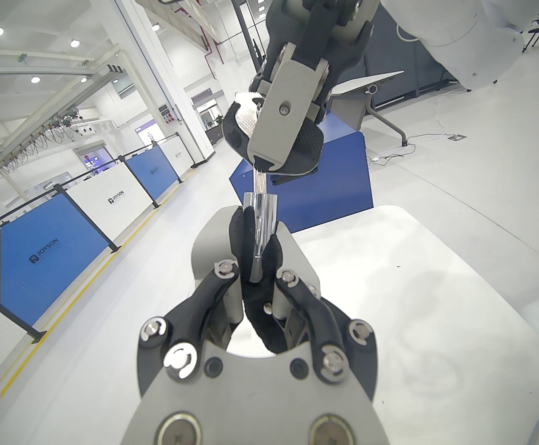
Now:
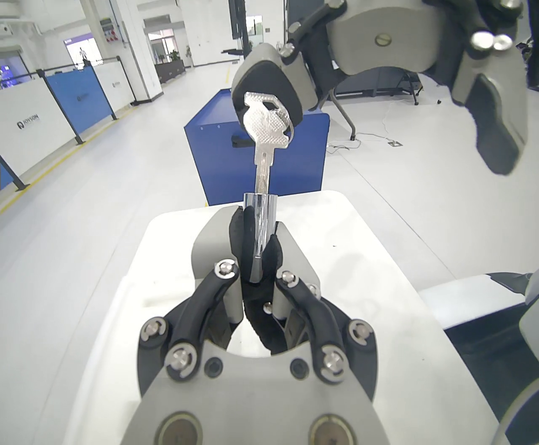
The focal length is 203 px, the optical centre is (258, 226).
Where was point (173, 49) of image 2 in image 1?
[218, 114]
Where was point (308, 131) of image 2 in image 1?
[343, 152]
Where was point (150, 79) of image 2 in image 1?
[203, 144]
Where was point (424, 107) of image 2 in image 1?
[479, 91]
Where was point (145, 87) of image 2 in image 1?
[200, 151]
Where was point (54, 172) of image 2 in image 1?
[139, 233]
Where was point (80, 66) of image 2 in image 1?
[150, 147]
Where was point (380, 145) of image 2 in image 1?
[439, 142]
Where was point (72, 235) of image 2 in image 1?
[155, 284]
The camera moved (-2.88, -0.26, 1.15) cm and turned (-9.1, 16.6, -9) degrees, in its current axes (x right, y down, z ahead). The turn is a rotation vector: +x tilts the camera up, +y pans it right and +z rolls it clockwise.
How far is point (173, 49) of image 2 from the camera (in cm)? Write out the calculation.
In image 1: (218, 114)
Lens distortion: too large to triangulate
Depth by eye ~ 576.1 cm
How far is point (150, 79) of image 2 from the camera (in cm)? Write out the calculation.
In image 1: (203, 144)
Lens distortion: too large to triangulate
Depth by eye ~ 511.5 cm
